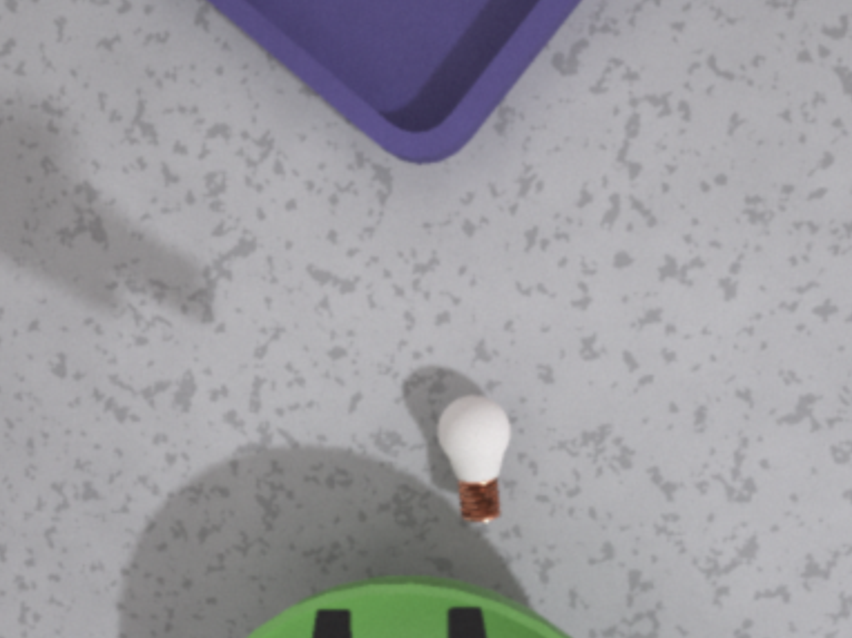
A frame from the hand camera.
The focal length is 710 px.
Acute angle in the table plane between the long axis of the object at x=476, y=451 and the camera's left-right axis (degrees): 85 degrees
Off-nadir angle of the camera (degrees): 8 degrees
